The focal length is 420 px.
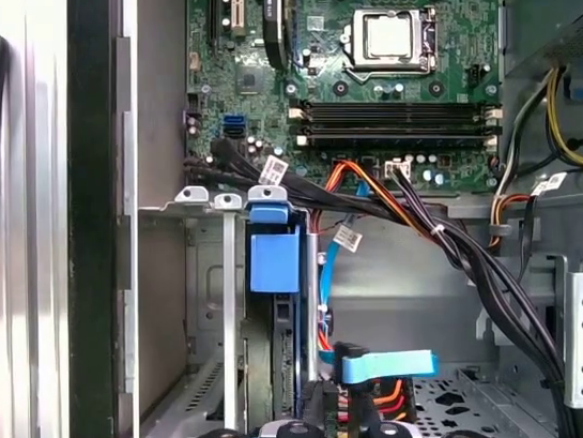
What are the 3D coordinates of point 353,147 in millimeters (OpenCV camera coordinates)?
(48, -55, 325)

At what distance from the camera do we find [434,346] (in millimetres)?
341

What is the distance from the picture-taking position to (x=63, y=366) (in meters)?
0.353

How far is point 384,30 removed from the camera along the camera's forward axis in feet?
1.077

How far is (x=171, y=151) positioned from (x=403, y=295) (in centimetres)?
21.1

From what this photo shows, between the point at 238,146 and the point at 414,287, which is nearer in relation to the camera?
the point at 238,146

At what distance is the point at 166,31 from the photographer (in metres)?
0.288

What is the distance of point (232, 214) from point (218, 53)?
0.194 meters

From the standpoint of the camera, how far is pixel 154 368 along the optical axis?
25.2cm

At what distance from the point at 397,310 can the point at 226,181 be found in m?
0.175

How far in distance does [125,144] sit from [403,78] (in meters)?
0.230

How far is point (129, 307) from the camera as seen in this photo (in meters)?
0.182

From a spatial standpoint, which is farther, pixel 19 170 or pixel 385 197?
pixel 19 170

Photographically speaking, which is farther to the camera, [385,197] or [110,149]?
[385,197]

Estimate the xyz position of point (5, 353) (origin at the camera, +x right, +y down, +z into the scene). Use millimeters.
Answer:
(-238, 112, 356)

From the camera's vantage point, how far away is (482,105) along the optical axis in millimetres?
313

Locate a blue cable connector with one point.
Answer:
(387,366)

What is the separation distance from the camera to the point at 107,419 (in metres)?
0.175
